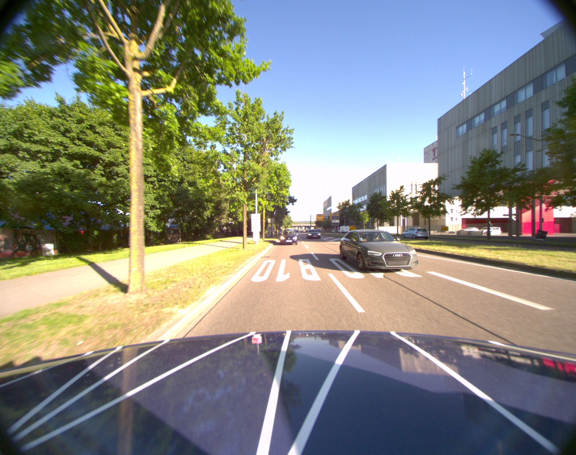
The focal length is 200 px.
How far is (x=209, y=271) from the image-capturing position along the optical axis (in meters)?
7.52

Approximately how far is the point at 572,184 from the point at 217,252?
88.3 feet

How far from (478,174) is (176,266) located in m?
30.5

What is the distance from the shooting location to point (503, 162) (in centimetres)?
2824

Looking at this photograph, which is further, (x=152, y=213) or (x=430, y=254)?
(x=152, y=213)

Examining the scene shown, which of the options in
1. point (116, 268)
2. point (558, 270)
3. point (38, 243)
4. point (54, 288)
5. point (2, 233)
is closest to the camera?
point (54, 288)

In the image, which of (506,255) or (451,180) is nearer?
(506,255)

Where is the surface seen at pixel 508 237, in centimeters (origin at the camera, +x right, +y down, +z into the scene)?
(2996, 100, 2760)

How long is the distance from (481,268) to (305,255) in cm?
774

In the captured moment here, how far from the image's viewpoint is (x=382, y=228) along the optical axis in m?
65.9

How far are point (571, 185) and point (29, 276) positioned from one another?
111ft

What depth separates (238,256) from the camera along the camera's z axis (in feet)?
36.7

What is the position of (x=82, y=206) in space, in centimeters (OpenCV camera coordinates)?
(-1198, -138, 1174)

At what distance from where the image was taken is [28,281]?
235 inches

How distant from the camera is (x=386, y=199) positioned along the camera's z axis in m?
52.5

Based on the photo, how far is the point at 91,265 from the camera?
8370mm

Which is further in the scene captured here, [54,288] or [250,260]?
[250,260]

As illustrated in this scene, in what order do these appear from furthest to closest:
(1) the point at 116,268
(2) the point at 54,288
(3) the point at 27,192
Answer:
(3) the point at 27,192, (1) the point at 116,268, (2) the point at 54,288

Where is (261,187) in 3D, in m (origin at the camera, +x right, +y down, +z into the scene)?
(-1.85, -2.80, 13.41)

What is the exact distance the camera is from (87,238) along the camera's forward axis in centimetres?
1646

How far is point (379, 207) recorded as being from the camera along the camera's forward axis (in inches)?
2137

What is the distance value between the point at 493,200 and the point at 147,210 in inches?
1412

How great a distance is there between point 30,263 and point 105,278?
28.0 feet
